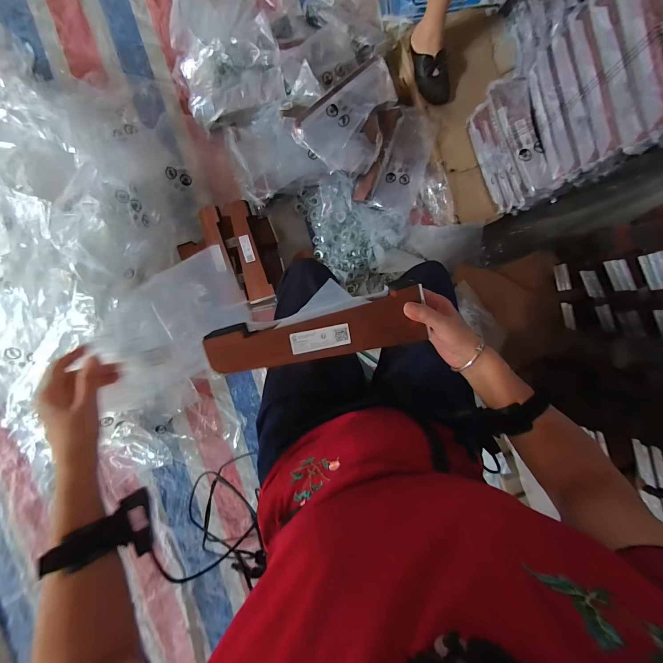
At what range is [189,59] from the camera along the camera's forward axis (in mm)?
903

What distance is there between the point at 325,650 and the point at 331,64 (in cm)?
125.2

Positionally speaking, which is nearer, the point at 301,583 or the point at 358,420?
the point at 301,583

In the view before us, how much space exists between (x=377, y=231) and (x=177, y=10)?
2.963 ft

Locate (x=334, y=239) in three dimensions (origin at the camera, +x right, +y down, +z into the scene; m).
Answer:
(0.010, -0.309, 1.004)

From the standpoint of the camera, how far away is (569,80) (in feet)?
2.14

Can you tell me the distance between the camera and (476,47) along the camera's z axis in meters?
0.89

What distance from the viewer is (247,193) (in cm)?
93.2

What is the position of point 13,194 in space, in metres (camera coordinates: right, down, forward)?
(-0.787, -0.340, 0.739)

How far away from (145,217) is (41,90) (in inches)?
16.82

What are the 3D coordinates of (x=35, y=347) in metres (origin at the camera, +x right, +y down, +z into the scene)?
(-0.785, 0.043, 0.790)

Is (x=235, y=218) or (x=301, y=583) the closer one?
(x=301, y=583)

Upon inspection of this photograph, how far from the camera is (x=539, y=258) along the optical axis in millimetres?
897

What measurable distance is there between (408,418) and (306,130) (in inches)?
31.14

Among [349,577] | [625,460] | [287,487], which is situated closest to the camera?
[349,577]

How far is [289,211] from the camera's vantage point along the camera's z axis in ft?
3.30

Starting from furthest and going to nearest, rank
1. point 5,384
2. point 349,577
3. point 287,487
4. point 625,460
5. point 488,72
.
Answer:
point 488,72
point 5,384
point 625,460
point 287,487
point 349,577

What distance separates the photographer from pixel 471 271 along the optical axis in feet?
3.09

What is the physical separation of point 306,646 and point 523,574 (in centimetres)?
14.6

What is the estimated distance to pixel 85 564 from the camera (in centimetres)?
31.2

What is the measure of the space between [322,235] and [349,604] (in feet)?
3.11

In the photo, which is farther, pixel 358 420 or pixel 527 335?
pixel 527 335

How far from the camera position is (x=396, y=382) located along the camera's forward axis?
541mm
